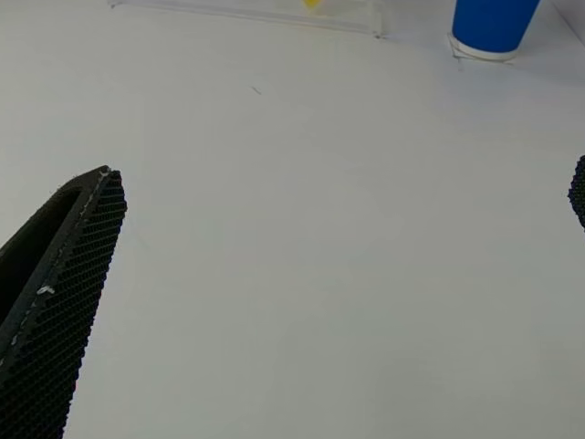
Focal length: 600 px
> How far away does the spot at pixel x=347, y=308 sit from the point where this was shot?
~27.7 centimetres.
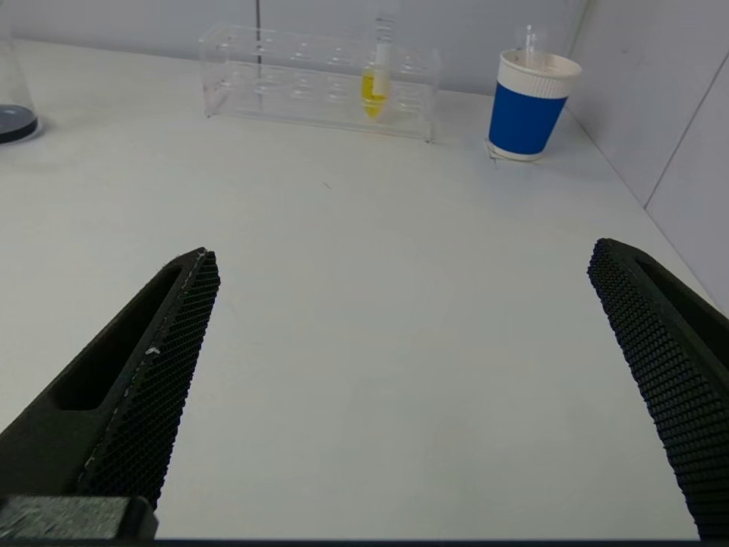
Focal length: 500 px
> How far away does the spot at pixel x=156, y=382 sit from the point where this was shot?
~9.2 centimetres.
